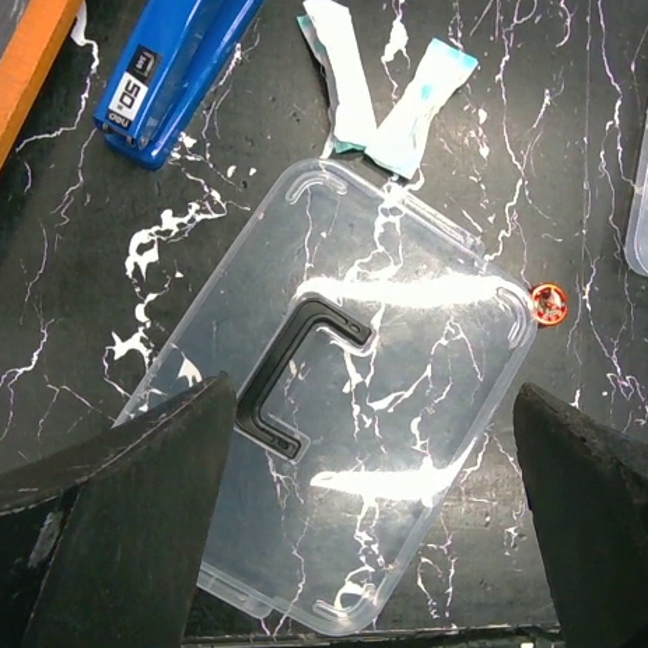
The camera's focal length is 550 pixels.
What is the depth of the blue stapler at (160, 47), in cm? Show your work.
Actual size ≈ 4.9 cm
Edges: (132, 30), (213, 80)
Size in the image = √((213 - 132)² + (80 - 30)²) = 95 px
Distance from the camera = focal length × actual size / size in the image = 550 × 4.9 / 95 = 28.4 cm
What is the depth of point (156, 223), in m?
0.298
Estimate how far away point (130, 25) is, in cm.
30.3
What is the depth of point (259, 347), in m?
0.303
